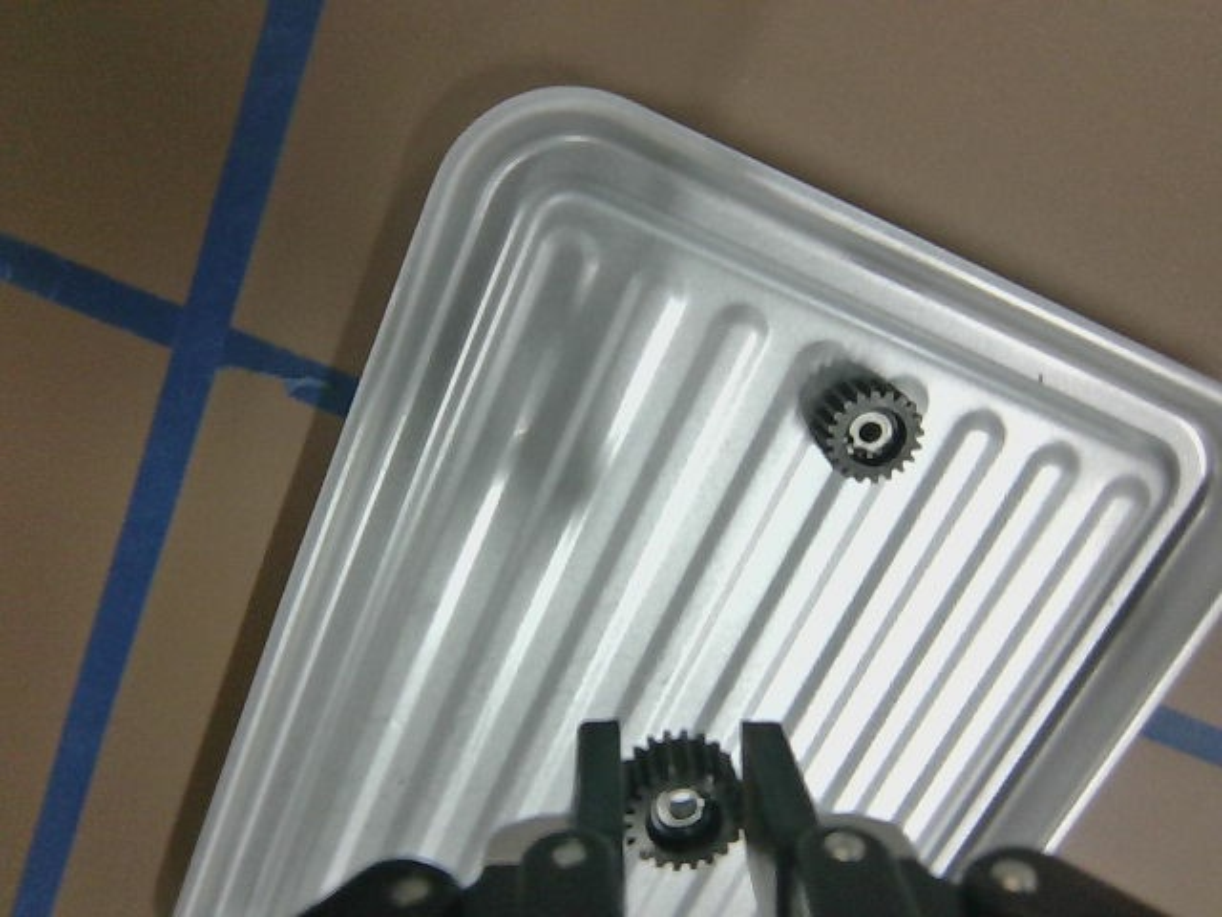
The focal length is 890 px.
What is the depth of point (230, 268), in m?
0.19
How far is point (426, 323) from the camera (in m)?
0.19
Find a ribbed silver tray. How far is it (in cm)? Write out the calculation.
Position in the image: (583, 514)
Edge pixels: (328, 480), (1108, 764)
Size in the image = sqrt((1108 - 328)^2 + (764 - 480)^2) = 830 px
Physical size ≈ 20.3 cm
Depth = focal length * physical size / size in the image = 890 * 20.3 / 830 = 21.8 cm
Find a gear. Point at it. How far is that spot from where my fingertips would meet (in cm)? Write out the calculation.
Where the fingertips would meet: pixel (680, 778), depth ≈ 16.0 cm
Gear: pixel (684, 801), depth ≈ 17.1 cm
Forward = object depth - fingertip depth = 17.1 - 16.0 = 1.1 cm
Right of the fingertips ≈ 0.2 cm
Down from the fingertips ≈ 0.9 cm
Straight-line distance = sqrt(forward^2 + right^2 + down^2) = sqrt(1.1^2 + 0.2^2 + 0.9^2) = 1.4 cm
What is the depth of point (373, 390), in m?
0.19
